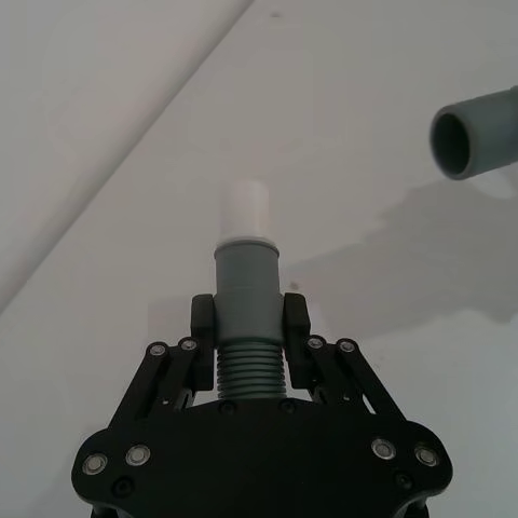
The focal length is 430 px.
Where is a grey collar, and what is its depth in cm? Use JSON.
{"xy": [247, 273], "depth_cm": 15.0}
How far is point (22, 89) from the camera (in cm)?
27.7
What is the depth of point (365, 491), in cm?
8.7
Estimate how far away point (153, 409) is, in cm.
11.9
